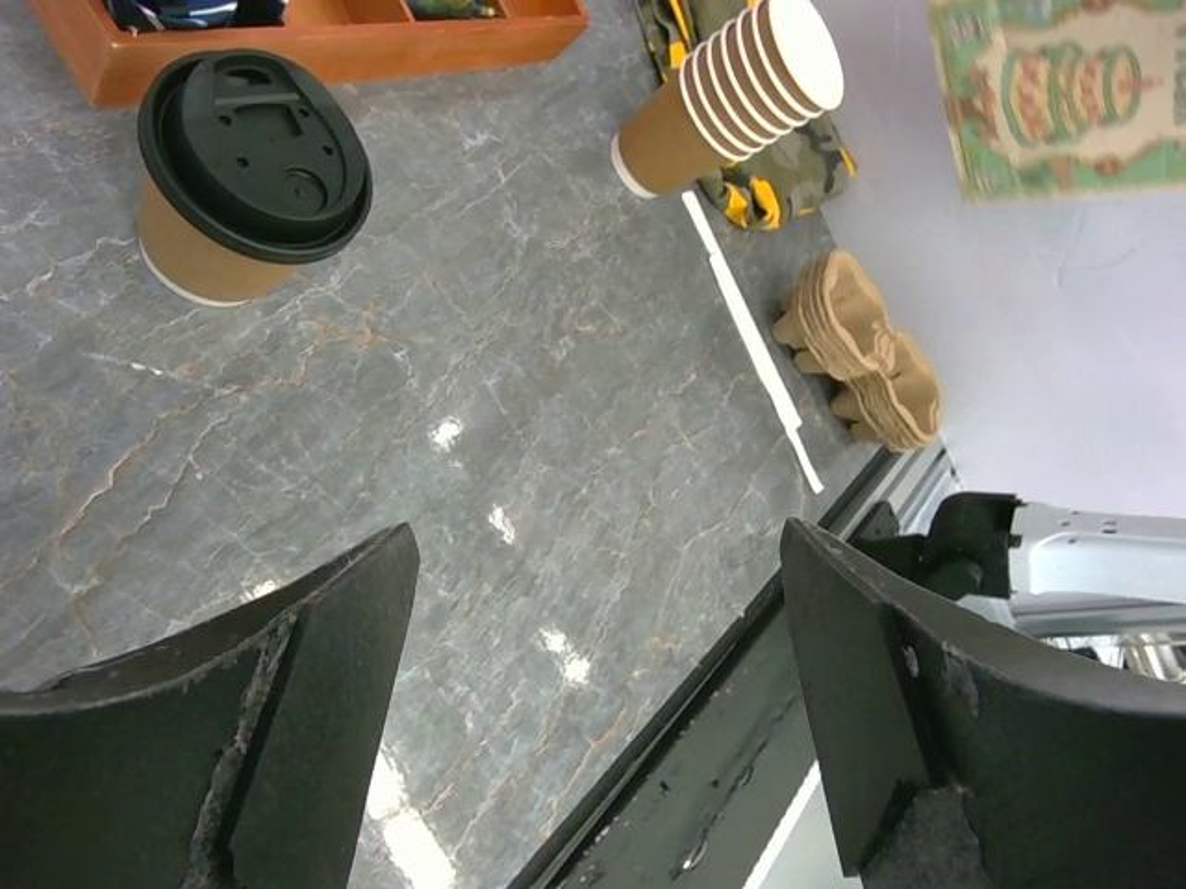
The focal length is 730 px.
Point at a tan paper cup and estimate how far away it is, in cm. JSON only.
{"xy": [660, 152], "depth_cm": 56.5}
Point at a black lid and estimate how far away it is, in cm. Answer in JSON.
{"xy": [249, 147], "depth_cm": 27.8}
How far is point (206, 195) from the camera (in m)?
0.270
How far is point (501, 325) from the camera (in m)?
0.477
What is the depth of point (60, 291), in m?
0.313
